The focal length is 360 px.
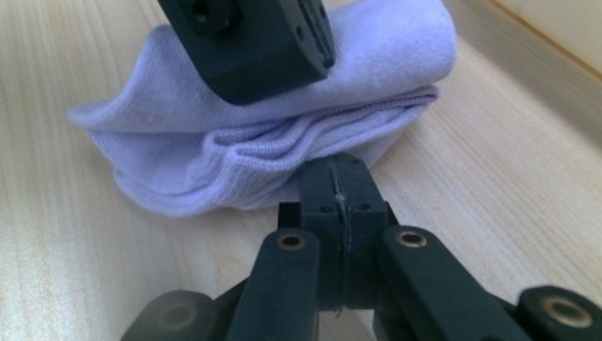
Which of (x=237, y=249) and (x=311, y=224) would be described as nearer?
(x=311, y=224)

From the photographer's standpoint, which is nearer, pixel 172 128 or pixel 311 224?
pixel 311 224

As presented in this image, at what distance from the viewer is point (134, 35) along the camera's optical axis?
16.2cm

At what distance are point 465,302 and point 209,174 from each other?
67 millimetres

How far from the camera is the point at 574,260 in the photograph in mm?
102

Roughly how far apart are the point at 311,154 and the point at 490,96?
0.264 feet

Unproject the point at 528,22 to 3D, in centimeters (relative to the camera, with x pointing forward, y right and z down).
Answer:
(14.5, 9.3, -6.0)

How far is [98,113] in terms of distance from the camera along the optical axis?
93 millimetres

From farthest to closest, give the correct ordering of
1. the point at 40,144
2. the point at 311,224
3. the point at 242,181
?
the point at 40,144, the point at 242,181, the point at 311,224

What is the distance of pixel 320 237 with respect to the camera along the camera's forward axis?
0.068 meters

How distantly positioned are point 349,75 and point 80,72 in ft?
0.416

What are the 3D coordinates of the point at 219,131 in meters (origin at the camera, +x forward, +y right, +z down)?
(0.090, -0.020, -0.010)

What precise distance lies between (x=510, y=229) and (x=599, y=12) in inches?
3.18

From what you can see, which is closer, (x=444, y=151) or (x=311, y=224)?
(x=311, y=224)

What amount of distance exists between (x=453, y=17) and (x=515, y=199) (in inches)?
3.40

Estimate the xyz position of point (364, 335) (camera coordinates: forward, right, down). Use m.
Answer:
(0.094, 0.016, 0.042)

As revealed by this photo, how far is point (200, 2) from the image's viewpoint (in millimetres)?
64

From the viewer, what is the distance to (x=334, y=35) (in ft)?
0.301

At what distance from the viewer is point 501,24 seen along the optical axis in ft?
0.493

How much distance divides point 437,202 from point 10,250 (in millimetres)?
136

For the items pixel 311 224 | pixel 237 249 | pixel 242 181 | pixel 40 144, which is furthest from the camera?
pixel 40 144

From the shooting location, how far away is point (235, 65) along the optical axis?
7.0 centimetres

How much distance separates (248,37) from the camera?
0.216ft
